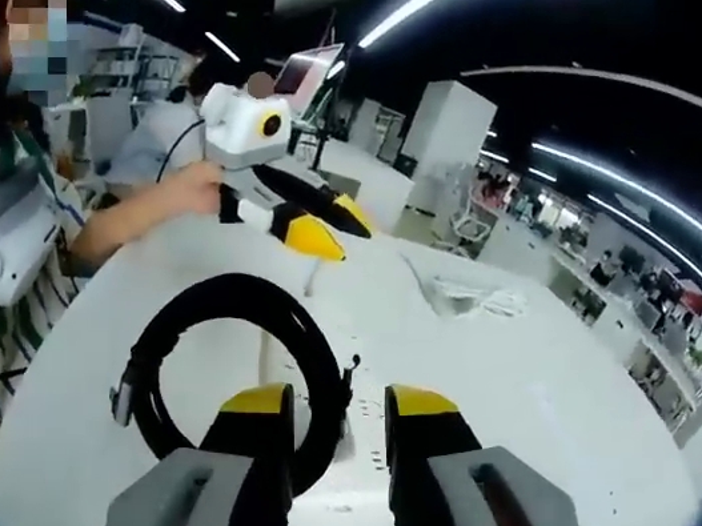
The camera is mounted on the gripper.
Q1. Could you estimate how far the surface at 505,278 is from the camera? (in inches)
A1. Approximately 28.7 in.

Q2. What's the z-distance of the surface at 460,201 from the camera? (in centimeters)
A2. That's 327.9 cm.

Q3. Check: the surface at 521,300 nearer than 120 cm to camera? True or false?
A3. True.

